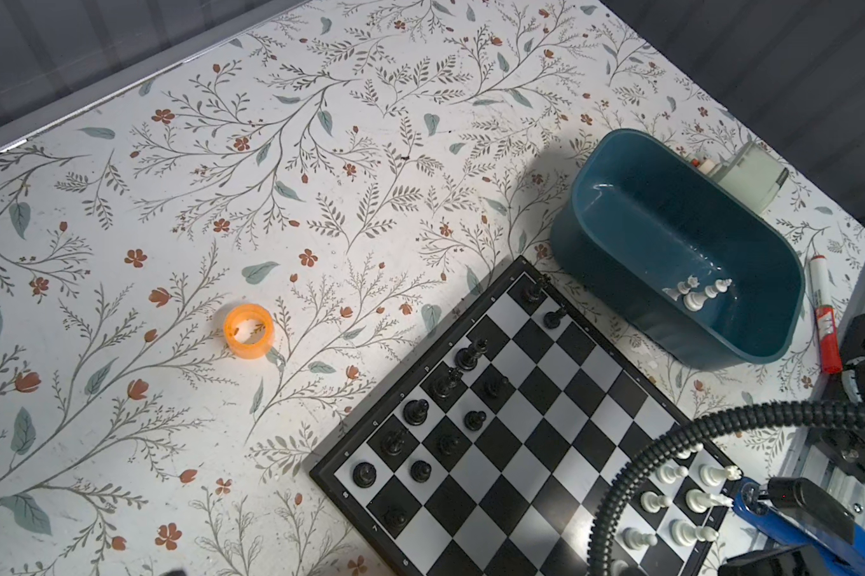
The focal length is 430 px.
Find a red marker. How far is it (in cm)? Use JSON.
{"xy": [818, 275], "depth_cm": 52.0}
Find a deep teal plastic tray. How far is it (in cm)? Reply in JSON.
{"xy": [649, 225], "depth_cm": 49.6}
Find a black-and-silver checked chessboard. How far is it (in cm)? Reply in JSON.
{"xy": [479, 534], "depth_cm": 33.1}
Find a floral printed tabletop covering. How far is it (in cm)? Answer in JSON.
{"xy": [42, 445], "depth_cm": 30.4}
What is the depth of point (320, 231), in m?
0.408
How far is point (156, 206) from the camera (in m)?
0.381
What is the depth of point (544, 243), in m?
0.460
